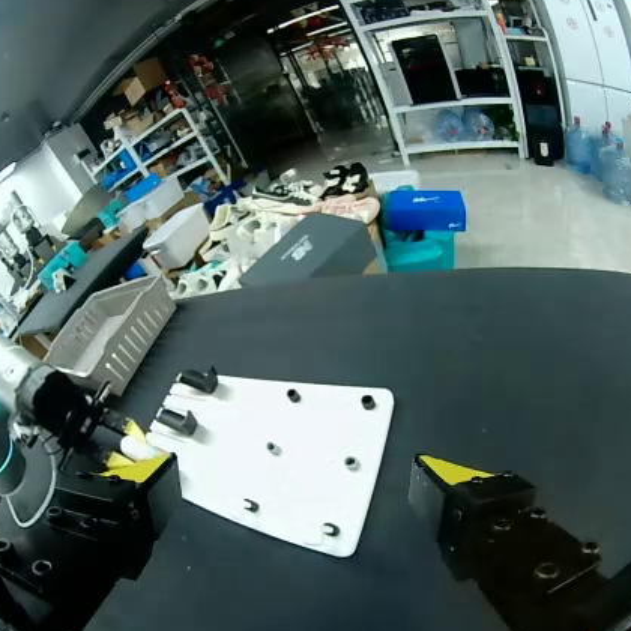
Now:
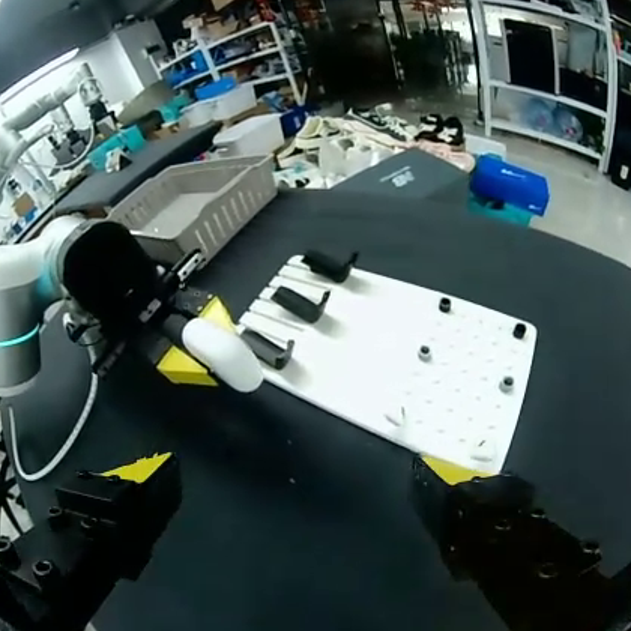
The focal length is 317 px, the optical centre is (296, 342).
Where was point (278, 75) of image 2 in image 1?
[200, 160]
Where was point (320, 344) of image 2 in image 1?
[198, 453]
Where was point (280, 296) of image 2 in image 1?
[163, 419]
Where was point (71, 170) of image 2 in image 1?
[27, 290]
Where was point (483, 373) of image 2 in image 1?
[329, 456]
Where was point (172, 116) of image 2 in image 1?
[110, 222]
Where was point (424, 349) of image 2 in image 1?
[272, 444]
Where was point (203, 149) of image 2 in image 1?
[136, 256]
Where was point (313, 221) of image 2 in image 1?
[201, 331]
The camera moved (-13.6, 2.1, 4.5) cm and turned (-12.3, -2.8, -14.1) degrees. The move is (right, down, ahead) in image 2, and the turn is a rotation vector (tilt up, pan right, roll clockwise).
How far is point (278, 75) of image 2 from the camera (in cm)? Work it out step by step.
Match in image 1: (200, 160)
Lens distortion: too large to triangulate
Estimated depth: about 253.8 cm
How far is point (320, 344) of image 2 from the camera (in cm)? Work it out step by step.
Match in image 1: (198, 453)
Lens distortion: too large to triangulate
Estimated depth: about 30.7 cm
